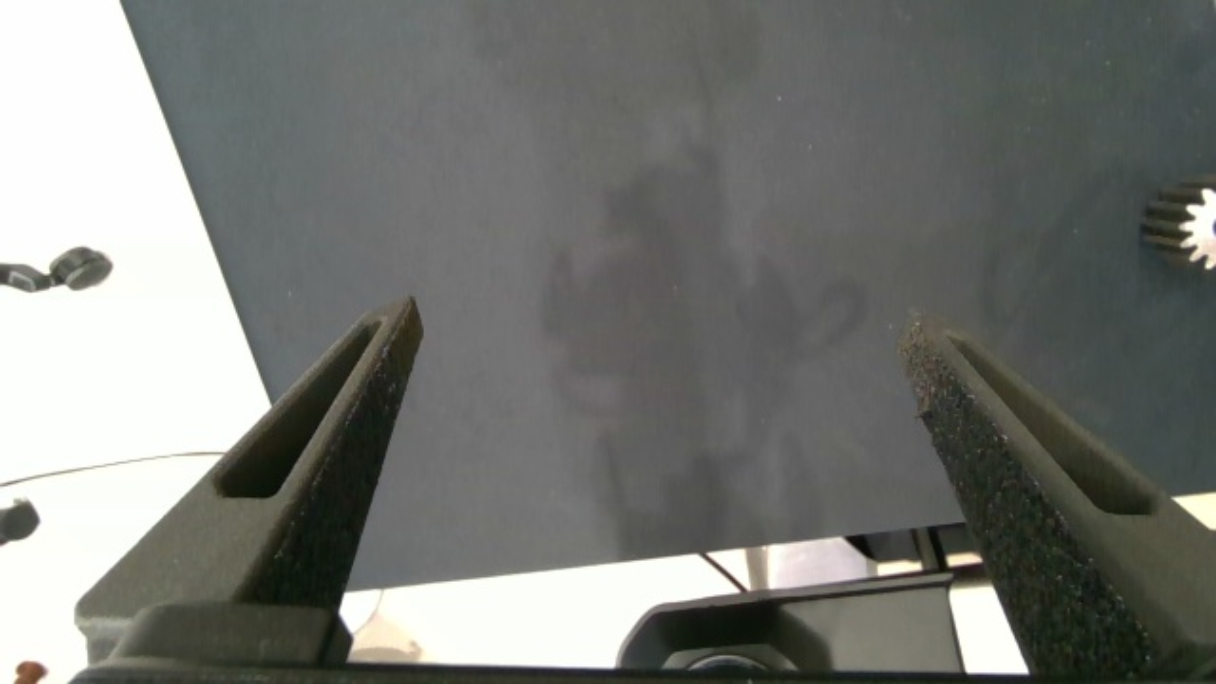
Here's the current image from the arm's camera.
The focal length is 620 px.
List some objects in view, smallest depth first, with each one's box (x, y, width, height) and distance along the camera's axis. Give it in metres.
1. black plastic part: [901, 317, 315, 361], 0.071 m
2. black plastic part: [76, 300, 346, 363], 0.073 m
3. black plastic part: [618, 574, 343, 99], 0.413 m

